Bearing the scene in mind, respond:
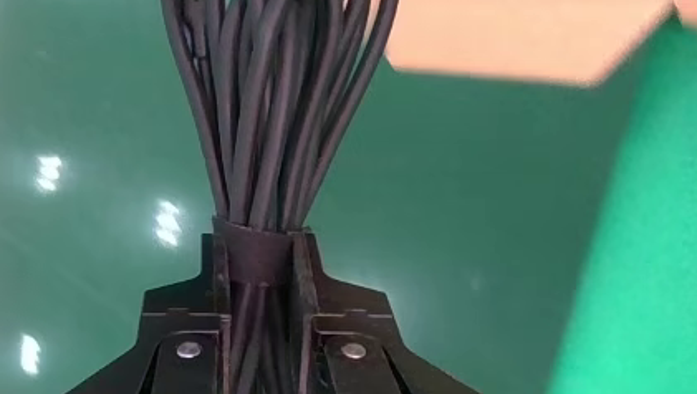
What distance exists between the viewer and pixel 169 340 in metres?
0.121

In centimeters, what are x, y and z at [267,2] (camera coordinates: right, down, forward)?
(-1.6, -3.8, 14.3)

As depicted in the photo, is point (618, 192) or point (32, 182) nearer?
point (618, 192)

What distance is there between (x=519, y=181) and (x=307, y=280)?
14.24 inches

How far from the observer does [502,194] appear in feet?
1.619

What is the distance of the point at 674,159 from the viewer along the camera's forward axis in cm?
43.4

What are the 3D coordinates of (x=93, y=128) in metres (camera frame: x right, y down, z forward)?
(-0.295, -0.080, 0.803)

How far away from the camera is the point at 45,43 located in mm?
880

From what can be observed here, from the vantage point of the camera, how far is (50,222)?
0.871m

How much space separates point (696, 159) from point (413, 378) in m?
0.356

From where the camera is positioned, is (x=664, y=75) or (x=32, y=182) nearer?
(x=664, y=75)

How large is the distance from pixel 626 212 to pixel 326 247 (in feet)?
0.733

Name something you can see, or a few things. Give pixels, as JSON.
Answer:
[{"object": "cable", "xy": [277, 37]}]

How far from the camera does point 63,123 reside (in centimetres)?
84.8

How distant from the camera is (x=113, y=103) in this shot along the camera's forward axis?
78.0 centimetres

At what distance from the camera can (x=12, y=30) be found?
94.0cm

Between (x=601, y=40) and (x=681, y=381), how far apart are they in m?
0.199

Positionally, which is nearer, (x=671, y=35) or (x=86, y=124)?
(x=671, y=35)
